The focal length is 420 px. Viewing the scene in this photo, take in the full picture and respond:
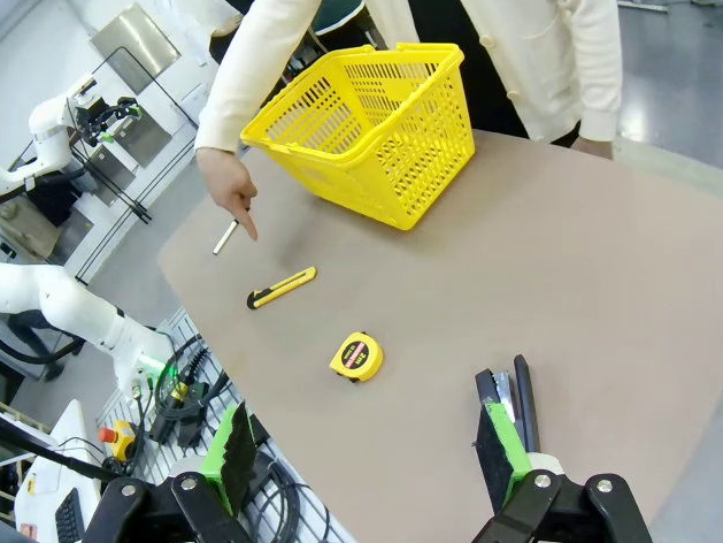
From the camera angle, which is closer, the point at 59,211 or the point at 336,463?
the point at 336,463

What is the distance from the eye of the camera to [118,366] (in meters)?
0.915

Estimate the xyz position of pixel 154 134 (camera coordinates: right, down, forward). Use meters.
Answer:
(-2.203, -1.479, 3.921)

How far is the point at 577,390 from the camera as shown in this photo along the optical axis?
377 millimetres

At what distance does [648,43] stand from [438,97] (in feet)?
7.883

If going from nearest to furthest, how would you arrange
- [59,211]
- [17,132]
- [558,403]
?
[558,403] < [17,132] < [59,211]

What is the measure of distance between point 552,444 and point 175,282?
0.861m

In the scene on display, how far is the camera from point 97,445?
3.189ft

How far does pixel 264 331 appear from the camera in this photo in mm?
664

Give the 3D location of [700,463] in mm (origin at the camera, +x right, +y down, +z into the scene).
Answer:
(319, 176, 266)

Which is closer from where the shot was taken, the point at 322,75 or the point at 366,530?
the point at 366,530

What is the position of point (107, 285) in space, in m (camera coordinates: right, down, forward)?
(-2.544, 0.129, 3.651)

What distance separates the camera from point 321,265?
0.686 meters

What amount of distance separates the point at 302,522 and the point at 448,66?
712 millimetres

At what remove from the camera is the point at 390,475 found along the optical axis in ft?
1.394

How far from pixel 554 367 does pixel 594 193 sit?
0.817ft

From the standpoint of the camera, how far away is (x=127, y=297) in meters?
3.223

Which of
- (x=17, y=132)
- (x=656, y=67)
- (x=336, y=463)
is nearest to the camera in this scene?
(x=336, y=463)

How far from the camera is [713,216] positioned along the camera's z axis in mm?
381

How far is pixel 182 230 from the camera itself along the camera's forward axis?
1070 millimetres

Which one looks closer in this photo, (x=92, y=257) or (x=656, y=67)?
(x=656, y=67)

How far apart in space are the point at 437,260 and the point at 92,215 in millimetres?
4514

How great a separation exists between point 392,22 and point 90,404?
3368 millimetres
